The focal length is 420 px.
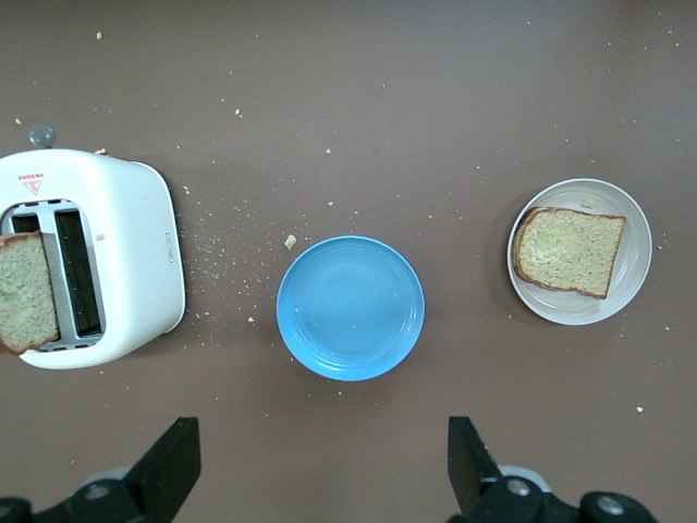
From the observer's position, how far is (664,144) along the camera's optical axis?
1.879 ft

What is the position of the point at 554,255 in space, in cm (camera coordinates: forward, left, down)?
(56.5, -27.3, -1.5)

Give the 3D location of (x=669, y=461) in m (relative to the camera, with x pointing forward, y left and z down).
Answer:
(0.623, -0.472, 0.290)

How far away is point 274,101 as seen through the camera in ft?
1.83

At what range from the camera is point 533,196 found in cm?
57.8

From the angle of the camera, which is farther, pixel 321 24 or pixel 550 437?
pixel 550 437

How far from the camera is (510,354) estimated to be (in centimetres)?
60.2

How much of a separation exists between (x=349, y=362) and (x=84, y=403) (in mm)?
384

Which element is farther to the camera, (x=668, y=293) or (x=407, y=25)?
(x=668, y=293)

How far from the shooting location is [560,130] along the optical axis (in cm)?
56.8

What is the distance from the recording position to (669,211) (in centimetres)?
58.4

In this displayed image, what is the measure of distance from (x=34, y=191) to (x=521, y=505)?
48.0 cm

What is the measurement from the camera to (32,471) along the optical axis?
1.992 ft

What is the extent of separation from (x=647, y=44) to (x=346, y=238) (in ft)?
1.56

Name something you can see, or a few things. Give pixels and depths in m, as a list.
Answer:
- beige plate (638, 224): 0.564 m
- blue plate (351, 306): 0.585 m

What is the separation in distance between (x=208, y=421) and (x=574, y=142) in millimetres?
643

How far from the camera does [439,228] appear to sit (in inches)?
22.84
